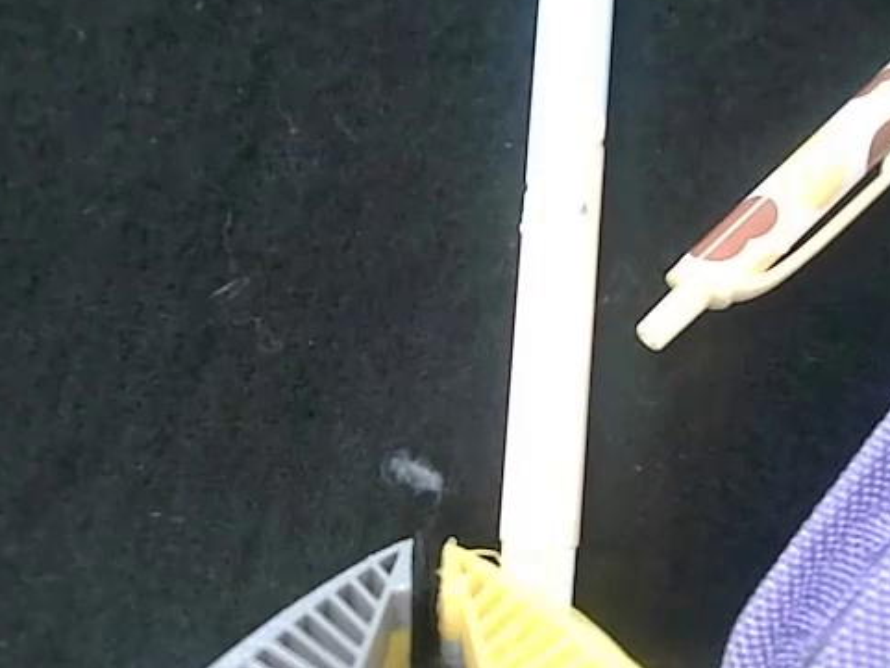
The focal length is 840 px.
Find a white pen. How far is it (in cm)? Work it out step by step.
Location: (548, 272)
Endpoints: (519, 274), (594, 279)
Size in pixels = sqrt((594 - 519)^2 + (279 - 274)^2) = 75 px
Physical size ≈ 1.2 cm
Depth = focal length * physical size / size in pixels = 840 * 1.2 / 75 = 13.4 cm
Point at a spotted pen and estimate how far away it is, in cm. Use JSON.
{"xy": [839, 161], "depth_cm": 13.3}
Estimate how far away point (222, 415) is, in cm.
13.1
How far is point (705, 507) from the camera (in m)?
0.13
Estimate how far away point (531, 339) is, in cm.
13.4
